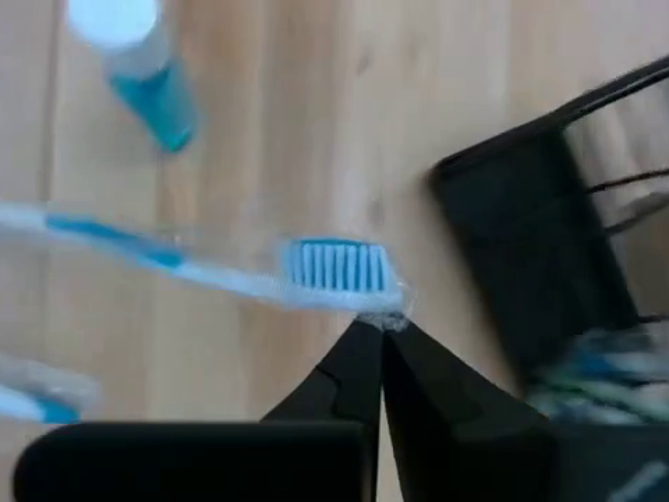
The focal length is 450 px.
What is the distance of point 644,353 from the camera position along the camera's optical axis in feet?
0.64

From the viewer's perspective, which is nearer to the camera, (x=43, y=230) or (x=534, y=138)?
(x=43, y=230)

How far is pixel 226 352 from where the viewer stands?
20.6 centimetres

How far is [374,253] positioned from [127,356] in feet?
0.46

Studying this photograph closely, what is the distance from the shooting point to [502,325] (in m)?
0.23

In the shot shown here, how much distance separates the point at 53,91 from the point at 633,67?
0.30 meters

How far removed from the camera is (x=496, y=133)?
0.24m

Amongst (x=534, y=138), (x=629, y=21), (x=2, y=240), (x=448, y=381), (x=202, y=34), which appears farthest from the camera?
(x=629, y=21)

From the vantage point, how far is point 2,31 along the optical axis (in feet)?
0.63

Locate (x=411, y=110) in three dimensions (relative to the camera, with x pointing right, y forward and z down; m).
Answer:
(0.039, 0.230, -0.071)

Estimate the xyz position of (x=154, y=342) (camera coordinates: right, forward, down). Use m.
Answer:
(-0.080, 0.200, 0.040)

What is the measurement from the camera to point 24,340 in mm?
189

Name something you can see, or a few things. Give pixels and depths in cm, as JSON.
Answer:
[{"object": "blue toothbrush", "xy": [172, 262], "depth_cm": 20.3}]

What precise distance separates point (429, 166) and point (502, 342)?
99mm

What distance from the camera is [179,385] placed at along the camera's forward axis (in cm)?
20.1

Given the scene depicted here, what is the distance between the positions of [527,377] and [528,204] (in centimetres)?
8.9

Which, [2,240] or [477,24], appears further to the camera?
[477,24]

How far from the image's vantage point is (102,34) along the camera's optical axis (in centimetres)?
11.8
